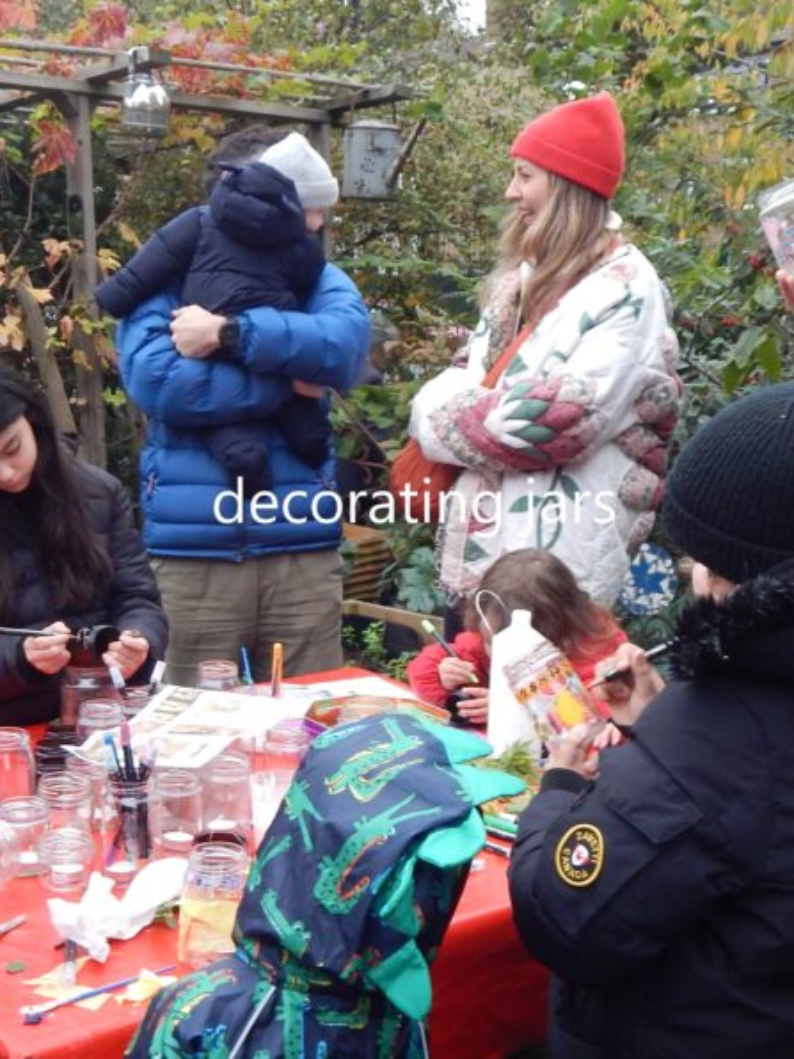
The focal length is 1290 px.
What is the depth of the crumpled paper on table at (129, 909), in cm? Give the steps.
Edges: (59, 939), (187, 862)
Physical size: about 21.1 cm
Size in the image = sqrt((187 - 59)^2 + (939 - 862)^2) = 149 px
Depth = focal length * physical size / size in the image = 1290 * 21.1 / 149 = 182.7 cm
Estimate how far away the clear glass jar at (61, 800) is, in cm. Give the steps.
Edges: (65, 768), (65, 827)
Physical size: about 9.7 cm
Size in the image = 827 - 768 = 59 px
Depth = focal length * physical size / size in the image = 1290 * 9.7 / 59 = 212.1 cm
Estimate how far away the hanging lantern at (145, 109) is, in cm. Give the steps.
Edges: (145, 72), (145, 137)
Physical size: about 26.4 cm
Size in the image = 137 - 72 = 65 px
Depth = focal length * physical size / size in the image = 1290 * 26.4 / 65 = 523.9 cm
